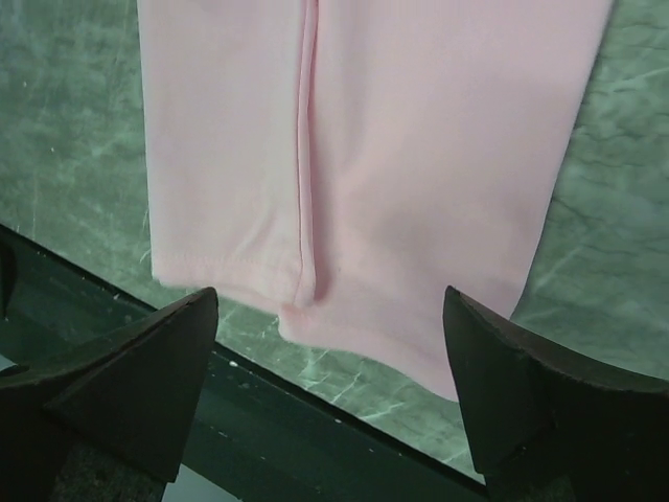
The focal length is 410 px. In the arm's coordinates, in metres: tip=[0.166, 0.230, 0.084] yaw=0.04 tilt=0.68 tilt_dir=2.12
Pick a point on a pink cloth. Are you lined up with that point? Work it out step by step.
Pink cloth: at (353, 156)
Going straight down, the gripper lands at: (385, 247)
Gap right in the image ≈ -0.017 m
Gap up in the image ≈ 0.046 m
Image right, in the arm's axes = (cos(yaw), sin(yaw)) = (cos(0.04), sin(0.04)) = (0.999, 0.040)
Image up, in the arm's axes = (-sin(yaw), cos(yaw)) = (-0.040, 0.999)
Move = gap right × image right + gap up × image up = -0.017 × (0.999, 0.040) + 0.046 × (-0.040, 0.999) = (-0.019, 0.045) m
New position = tip + move = (0.166, 0.230) + (-0.019, 0.045) = (0.147, 0.275) m
Distance to move = √((-0.019)² + 0.045²) = 0.049 m
Lined up (within 0.02 m)? 0.049 ≥ 0.02, so no
